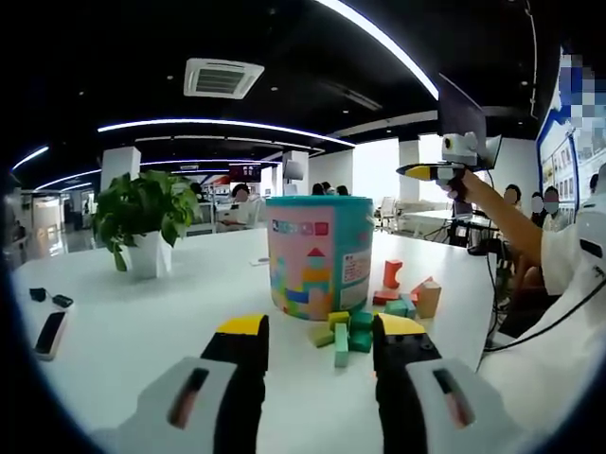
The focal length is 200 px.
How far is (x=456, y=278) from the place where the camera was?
435 mm

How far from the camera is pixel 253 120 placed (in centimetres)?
406.1

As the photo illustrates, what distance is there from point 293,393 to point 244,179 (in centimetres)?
368.0

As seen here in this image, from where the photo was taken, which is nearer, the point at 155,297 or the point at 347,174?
the point at 155,297

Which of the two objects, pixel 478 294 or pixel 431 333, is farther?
pixel 478 294

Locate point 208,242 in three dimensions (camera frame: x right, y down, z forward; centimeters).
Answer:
(-49.8, 5.8, 83.9)

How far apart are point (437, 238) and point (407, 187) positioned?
7.822 feet

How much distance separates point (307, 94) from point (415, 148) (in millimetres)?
3060

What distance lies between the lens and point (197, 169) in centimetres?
575.7

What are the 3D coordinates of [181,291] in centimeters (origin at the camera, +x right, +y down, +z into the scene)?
(-31.0, 14.2, 37.0)

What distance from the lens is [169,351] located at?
189 millimetres

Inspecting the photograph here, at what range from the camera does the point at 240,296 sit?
38.5 cm

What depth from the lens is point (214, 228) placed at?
2600 mm

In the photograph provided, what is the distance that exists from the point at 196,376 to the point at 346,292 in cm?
28.2

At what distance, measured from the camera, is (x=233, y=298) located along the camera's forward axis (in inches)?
14.70

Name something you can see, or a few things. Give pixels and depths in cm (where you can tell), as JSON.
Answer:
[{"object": "white table", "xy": [141, 323]}, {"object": "potted plant", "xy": [145, 218], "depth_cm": 34.7}, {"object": "red block", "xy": [392, 273], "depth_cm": 42.0}, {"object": "toy bucket", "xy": [318, 255], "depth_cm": 29.2}]

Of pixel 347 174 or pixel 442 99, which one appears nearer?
pixel 442 99

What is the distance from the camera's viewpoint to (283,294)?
1.077ft
